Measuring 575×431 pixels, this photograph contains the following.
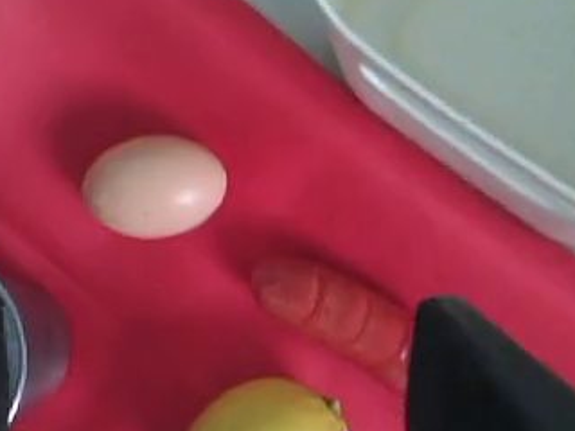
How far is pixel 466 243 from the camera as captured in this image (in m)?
0.36

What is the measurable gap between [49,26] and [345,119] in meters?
0.14

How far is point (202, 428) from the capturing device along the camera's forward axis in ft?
1.09

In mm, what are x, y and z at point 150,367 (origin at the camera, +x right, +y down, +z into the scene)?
(-57, 62, 371)

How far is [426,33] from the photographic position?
0.38 meters

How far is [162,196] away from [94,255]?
0.05m

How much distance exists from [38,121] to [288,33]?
116 millimetres

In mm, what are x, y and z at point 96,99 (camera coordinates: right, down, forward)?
(-83, -50, 377)

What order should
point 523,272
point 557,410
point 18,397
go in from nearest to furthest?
point 557,410 < point 18,397 < point 523,272

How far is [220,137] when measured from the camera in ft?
1.22

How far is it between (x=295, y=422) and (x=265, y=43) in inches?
5.99

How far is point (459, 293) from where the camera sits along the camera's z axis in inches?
14.13

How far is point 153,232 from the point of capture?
351mm

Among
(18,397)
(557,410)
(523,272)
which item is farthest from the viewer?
(523,272)

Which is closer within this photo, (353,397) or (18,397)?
(18,397)

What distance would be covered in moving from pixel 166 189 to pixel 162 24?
0.08 m

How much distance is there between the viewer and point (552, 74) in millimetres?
369

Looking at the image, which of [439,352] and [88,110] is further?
[88,110]

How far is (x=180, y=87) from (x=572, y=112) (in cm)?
16.0

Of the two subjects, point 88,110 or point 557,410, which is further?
point 88,110

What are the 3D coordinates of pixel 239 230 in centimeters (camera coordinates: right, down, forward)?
(-2.0, 0.6, 37.0)

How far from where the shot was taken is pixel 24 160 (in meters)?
0.38

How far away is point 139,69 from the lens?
37.5cm
